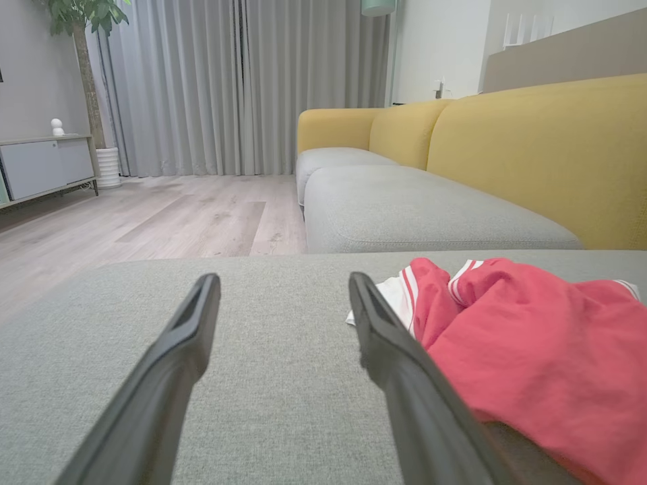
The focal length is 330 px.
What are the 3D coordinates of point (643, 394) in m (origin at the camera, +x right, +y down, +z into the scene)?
(0.178, 0.085, 0.191)

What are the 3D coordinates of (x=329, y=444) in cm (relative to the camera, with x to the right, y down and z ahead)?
(0.4, 12.6, 20.0)

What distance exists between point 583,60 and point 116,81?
385.5 centimetres

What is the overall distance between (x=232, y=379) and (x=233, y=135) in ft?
12.069

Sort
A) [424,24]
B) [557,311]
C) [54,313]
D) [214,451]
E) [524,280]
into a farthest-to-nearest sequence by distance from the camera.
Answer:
[424,24], [54,313], [524,280], [557,311], [214,451]

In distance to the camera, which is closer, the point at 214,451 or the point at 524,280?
the point at 214,451

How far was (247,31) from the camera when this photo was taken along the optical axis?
326.6 cm

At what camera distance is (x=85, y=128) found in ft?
9.481

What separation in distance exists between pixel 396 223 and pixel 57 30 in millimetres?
3424

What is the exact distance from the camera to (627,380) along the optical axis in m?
0.195

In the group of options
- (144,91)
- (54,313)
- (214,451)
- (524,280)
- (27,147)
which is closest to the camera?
(214,451)

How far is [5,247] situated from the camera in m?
1.446

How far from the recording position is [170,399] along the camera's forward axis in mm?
64

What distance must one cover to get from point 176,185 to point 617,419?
10.854 feet

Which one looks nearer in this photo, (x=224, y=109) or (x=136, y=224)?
(x=136, y=224)

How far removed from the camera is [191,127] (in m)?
3.495

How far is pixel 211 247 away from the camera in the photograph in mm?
1529

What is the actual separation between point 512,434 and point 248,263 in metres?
0.344

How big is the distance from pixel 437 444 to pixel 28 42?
347.1cm

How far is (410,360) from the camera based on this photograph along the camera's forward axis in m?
0.075

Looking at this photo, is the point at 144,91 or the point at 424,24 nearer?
the point at 424,24

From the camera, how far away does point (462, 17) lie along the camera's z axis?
6.490ft

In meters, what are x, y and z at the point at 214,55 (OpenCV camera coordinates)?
(-1.113, -1.923, 3.304)
